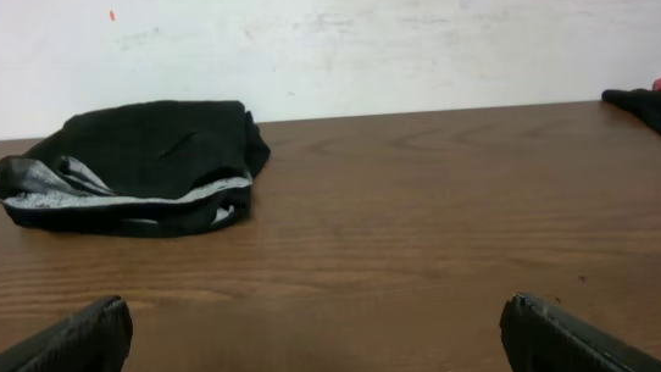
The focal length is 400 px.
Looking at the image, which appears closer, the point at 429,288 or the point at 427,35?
the point at 429,288

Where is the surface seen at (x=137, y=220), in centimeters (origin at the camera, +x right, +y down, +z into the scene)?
(-18.2, 3.2, 36.6)

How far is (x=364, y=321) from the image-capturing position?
11.76 inches

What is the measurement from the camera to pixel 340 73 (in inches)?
23.18

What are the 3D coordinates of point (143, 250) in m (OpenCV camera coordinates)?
(-0.175, 0.060, 0.364)

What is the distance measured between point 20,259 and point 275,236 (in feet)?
0.77

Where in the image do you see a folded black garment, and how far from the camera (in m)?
[139,168], 0.412 m

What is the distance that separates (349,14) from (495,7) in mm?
213

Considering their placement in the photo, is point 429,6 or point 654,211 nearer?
point 654,211

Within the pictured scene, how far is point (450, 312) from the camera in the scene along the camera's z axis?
306 millimetres

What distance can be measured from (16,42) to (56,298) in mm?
390

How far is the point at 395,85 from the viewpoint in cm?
61.2

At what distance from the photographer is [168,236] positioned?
1.234 feet

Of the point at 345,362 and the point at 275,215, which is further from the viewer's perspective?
the point at 275,215

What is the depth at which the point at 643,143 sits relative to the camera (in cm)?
53.6

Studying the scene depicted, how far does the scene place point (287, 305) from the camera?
31.1 centimetres

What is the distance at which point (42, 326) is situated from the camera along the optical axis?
29.2 cm

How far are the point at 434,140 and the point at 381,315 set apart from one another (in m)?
0.32
